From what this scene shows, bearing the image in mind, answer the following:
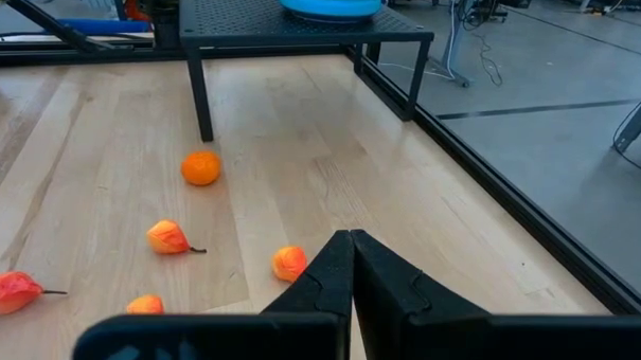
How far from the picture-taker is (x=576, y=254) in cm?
33.2

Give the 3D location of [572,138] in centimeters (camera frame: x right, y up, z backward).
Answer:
(173.5, 28.7, -236.4)

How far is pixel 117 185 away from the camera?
37.4 centimetres

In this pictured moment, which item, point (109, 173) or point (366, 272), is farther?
point (109, 173)

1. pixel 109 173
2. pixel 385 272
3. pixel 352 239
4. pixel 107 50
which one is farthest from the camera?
pixel 107 50

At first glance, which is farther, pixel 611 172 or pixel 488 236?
pixel 611 172

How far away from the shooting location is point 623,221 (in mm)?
1705

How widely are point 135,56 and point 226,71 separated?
175mm

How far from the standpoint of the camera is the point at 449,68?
3.072m

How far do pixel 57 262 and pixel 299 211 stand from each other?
22.4 centimetres

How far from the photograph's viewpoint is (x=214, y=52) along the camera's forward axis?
68.7 cm

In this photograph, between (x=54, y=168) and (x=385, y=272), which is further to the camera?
(x=54, y=168)

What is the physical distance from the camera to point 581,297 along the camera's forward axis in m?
0.309

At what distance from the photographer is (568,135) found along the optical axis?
2.387 metres

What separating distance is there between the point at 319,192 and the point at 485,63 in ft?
12.078

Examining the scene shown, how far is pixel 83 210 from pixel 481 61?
3816 millimetres

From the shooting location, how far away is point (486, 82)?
3.053m

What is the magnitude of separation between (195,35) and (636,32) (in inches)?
254.09

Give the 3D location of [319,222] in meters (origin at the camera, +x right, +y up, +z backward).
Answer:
(-0.001, -0.045, -0.357)

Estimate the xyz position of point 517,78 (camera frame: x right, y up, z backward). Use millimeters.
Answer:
(1816, 931, -3174)

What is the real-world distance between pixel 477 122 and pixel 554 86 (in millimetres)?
1285

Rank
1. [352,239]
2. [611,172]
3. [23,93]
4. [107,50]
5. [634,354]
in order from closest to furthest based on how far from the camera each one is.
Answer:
[634,354]
[352,239]
[23,93]
[107,50]
[611,172]

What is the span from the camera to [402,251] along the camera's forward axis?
33.5 cm
